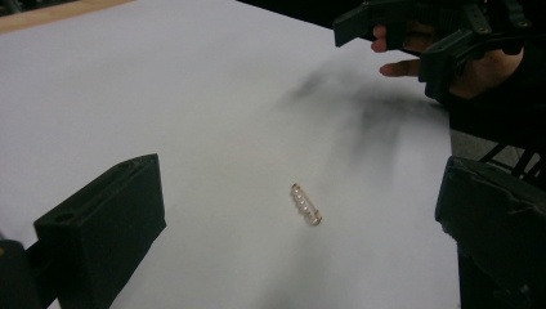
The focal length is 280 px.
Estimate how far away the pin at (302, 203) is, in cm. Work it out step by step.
Physical size ≈ 3.6 cm
Opposite edges: (291, 187), (318, 225)
Size in the image = √((318 - 291)² + (225 - 187)²) = 47 px
Depth = focal length × physical size / size in the image = 280 × 3.6 / 47 = 21.4 cm
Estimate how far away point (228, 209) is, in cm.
19.7
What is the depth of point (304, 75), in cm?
36.1
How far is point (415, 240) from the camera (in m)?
0.203
